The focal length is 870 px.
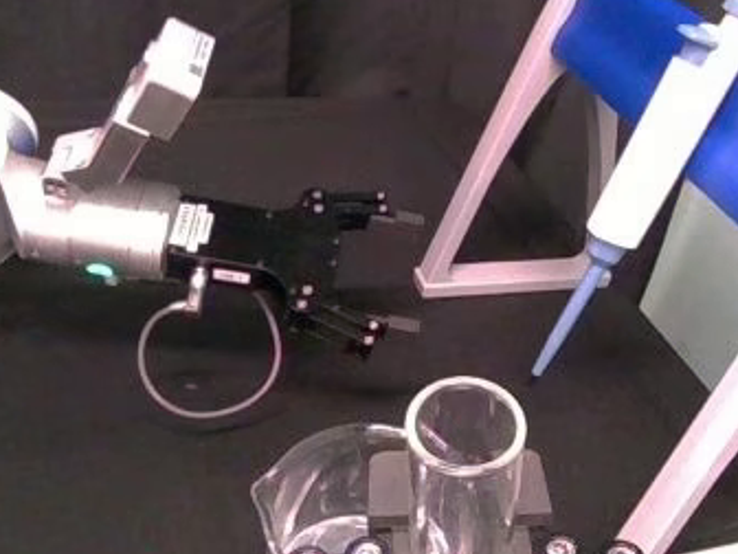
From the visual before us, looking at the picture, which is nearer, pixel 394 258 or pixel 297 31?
pixel 394 258

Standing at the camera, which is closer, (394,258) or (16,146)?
(16,146)

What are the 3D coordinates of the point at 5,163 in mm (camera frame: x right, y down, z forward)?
(-194, -61, 462)

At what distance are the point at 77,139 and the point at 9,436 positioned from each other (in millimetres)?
184

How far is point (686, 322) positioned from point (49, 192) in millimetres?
844

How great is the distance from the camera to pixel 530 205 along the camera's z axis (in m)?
0.80

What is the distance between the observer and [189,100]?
1.257 feet

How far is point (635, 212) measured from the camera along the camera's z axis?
446 mm

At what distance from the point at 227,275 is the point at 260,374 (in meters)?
0.10

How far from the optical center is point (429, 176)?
826 millimetres

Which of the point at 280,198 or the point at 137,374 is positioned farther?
the point at 280,198

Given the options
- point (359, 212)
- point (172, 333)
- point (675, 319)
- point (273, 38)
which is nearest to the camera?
point (359, 212)

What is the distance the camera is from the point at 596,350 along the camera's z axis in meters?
0.65

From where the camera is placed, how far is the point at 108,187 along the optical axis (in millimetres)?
477

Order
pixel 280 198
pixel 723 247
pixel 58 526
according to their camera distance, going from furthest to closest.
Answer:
pixel 723 247 > pixel 280 198 > pixel 58 526

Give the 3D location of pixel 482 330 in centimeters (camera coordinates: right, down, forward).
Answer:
(8.5, 3.9, 65.2)

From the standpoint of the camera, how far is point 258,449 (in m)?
0.53

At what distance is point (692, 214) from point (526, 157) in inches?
8.40

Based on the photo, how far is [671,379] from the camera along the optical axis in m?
0.63

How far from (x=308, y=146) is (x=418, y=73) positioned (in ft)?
0.64

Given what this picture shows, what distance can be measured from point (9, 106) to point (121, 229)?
0.352ft

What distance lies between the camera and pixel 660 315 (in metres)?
1.12

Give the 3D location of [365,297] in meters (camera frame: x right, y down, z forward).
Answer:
(-0.002, 0.015, 0.665)
